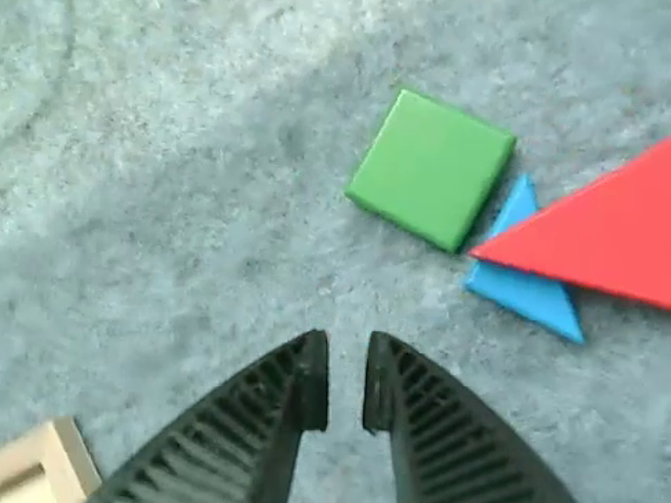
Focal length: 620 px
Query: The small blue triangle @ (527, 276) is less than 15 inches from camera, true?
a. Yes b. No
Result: a
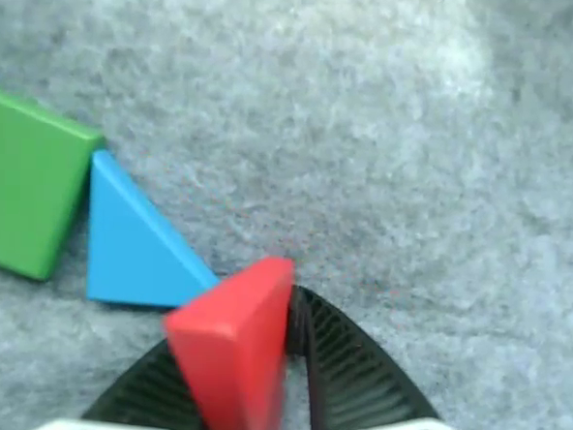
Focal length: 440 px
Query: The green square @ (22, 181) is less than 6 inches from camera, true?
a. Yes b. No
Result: a
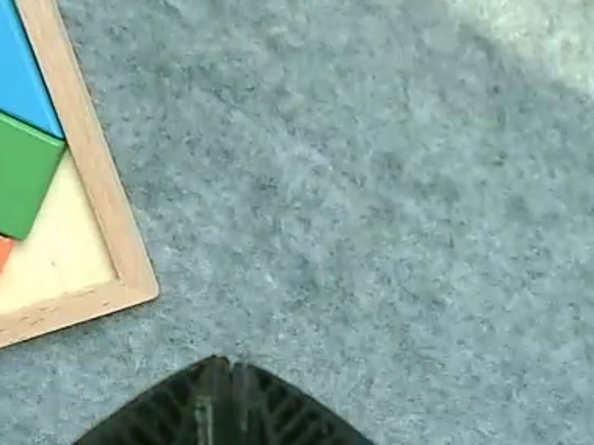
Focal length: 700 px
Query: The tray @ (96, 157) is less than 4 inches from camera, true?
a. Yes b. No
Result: b
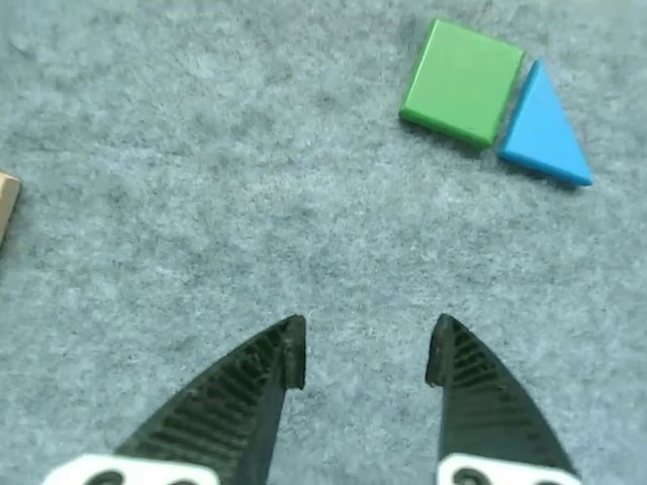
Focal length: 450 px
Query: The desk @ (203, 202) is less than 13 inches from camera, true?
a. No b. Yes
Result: b
